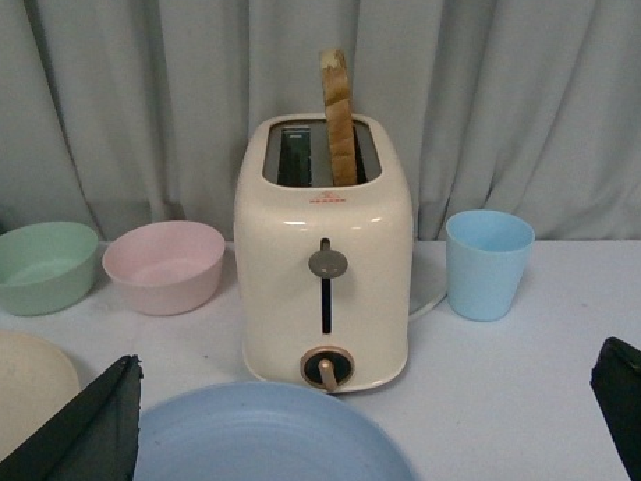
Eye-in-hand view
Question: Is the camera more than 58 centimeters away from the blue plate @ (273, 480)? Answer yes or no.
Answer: no

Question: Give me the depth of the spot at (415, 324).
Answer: approx. 50.9 centimeters

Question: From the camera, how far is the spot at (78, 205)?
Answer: approx. 59.9 centimeters

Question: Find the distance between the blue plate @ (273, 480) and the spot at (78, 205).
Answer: approx. 38.5 centimeters

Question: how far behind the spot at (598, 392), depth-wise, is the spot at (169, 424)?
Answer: approx. 29.0 centimeters

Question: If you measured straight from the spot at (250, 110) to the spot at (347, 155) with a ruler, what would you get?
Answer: approx. 16.0 centimeters

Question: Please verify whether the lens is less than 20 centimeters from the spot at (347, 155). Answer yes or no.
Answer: no

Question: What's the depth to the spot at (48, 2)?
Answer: approx. 48.2 centimeters

